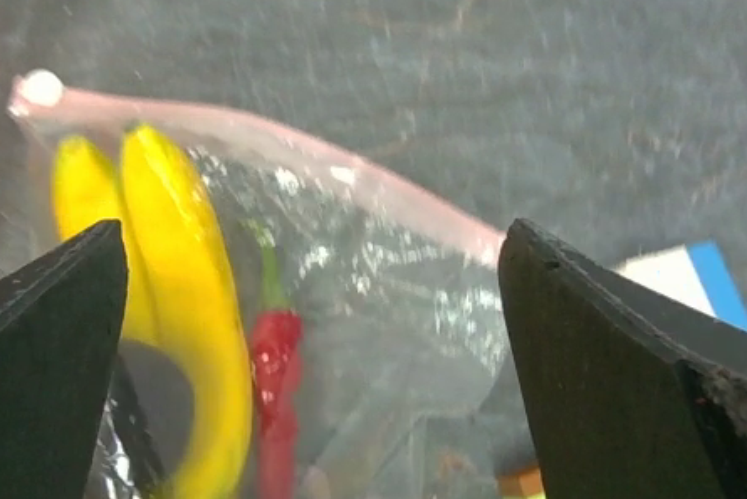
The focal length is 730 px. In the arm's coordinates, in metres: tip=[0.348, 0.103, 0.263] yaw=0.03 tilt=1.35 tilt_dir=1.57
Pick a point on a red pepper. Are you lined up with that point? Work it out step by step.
Red pepper: at (277, 333)
Going straight down, the gripper lands at: (257, 379)
Gap right in the image ≈ 0.011 m
Gap up in the image ≈ 0.027 m
Image right, in the arm's axes = (cos(yaw), sin(yaw)) = (cos(0.03), sin(0.03)) = (1.000, 0.030)
Image up, in the arm's axes = (-sin(yaw), cos(yaw)) = (-0.030, 1.000)
Move = gap right × image right + gap up × image up = 0.011 × (1.000, 0.030) + 0.027 × (-0.030, 1.000) = (0.010, 0.027) m
New position = tip + move = (0.348, 0.103) + (0.010, 0.027) = (0.358, 0.130) m
Length of the move = √(0.010² + 0.027²) = 0.029 m
Lined up (within 0.02 m)? 0.029 ≥ 0.02, so no
